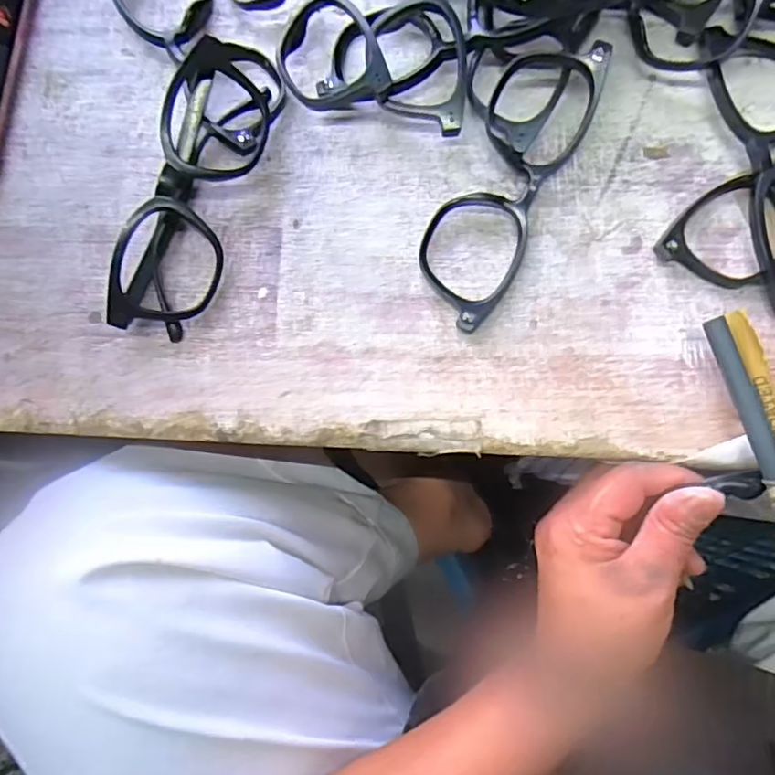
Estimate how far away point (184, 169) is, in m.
0.270
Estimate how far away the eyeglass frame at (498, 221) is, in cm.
28.1
